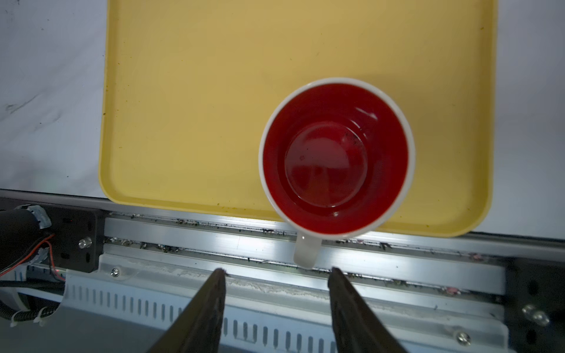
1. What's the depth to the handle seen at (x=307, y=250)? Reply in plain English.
The camera is separated from the handle seen at (x=307, y=250) by 126 millimetres.
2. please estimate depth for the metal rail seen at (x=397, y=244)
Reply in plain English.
Measured from the camera, the metal rail seen at (x=397, y=244) is 180 millimetres away.
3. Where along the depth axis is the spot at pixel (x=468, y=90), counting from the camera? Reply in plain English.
The range from the camera to the spot at pixel (x=468, y=90) is 166 millimetres.
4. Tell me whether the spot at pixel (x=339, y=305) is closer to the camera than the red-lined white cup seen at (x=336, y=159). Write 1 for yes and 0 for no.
1
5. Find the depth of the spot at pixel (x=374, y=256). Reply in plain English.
The camera is separated from the spot at pixel (x=374, y=256) by 182 millimetres.
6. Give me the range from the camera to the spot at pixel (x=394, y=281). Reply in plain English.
The depth of the spot at pixel (x=394, y=281) is 183 millimetres.
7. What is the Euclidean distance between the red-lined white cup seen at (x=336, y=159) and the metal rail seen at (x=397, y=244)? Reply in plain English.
Between the red-lined white cup seen at (x=336, y=159) and the metal rail seen at (x=397, y=244), the distance is 93 millimetres.
